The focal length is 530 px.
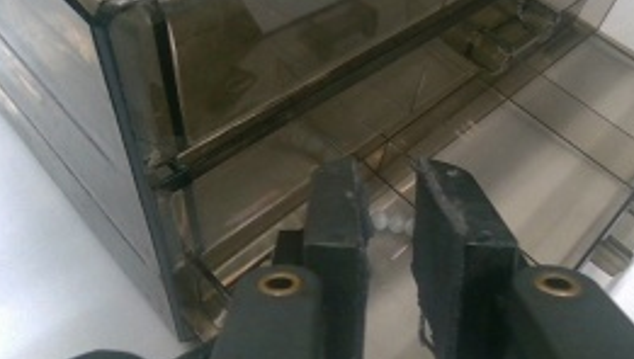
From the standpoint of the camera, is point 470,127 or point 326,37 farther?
point 470,127

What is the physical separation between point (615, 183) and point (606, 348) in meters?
0.156

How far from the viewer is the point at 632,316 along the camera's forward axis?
0.161 m

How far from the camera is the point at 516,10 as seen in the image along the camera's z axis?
0.158 meters

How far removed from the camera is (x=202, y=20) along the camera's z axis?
0.075m

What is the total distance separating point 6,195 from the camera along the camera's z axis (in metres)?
0.167

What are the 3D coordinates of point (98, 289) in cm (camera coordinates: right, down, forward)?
(-6.2, 3.1, 15.0)

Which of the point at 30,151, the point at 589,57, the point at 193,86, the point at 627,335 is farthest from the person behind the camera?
the point at 589,57

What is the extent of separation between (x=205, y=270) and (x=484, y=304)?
66 millimetres

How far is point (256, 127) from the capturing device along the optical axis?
0.329ft

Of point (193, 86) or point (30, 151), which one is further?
point (30, 151)

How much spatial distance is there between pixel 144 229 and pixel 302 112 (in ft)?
0.126

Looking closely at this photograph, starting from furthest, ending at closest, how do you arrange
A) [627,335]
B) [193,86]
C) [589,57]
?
[589,57] > [193,86] > [627,335]

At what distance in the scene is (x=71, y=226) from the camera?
16.2 centimetres

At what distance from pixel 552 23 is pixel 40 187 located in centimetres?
16.9

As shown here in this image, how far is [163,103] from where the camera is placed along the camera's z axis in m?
0.079

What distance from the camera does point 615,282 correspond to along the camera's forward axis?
16.8cm

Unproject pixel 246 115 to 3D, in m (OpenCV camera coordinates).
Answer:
(-0.013, -0.011, 0.096)

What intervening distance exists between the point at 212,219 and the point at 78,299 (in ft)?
0.214

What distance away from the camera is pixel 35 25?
0.085m

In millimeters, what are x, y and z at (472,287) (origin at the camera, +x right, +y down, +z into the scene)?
(23, 16, 76)

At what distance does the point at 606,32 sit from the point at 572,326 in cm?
22.2
